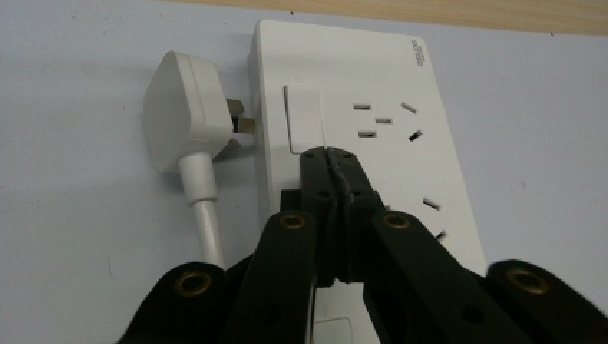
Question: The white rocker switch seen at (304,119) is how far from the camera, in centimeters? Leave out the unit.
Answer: 12.4

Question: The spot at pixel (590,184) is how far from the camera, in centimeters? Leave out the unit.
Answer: 19.2

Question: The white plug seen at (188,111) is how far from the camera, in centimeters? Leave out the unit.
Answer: 10.0

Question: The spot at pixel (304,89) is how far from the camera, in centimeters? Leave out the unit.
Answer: 12.8

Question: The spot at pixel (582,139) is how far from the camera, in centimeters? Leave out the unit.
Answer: 20.4

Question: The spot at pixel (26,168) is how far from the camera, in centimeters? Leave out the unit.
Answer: 11.4

